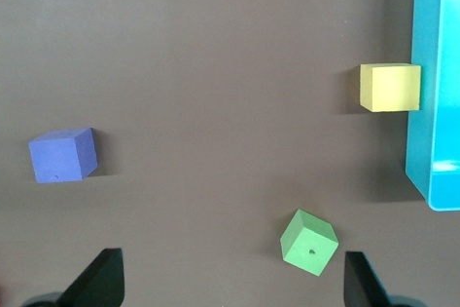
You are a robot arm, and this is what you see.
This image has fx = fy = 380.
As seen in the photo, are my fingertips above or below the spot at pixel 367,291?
above
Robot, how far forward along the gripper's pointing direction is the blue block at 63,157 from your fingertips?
33.7 cm
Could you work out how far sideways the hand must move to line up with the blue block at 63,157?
25.1 cm to the left
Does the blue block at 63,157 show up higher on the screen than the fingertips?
yes
